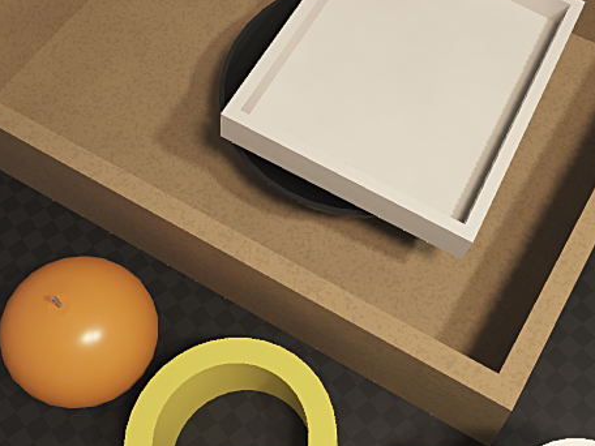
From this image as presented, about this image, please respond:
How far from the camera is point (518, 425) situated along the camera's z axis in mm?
454

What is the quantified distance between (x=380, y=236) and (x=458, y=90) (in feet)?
0.328

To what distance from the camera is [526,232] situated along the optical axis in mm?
504

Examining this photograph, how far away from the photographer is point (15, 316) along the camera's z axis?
16.94 inches

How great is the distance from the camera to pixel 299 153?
0.429 m

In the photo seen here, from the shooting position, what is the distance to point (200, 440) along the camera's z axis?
1.520ft

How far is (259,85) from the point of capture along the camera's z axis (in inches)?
17.61

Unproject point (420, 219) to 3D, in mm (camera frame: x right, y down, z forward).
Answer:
(63, -2, 423)

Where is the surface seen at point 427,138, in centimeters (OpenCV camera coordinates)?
(7.2, -4.7, 46.3)

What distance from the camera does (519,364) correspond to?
393 millimetres

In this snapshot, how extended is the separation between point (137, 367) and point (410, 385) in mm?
141

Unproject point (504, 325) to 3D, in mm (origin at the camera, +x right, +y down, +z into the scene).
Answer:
(120, 59, 478)

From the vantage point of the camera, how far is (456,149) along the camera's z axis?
462mm

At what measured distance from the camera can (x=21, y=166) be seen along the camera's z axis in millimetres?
516
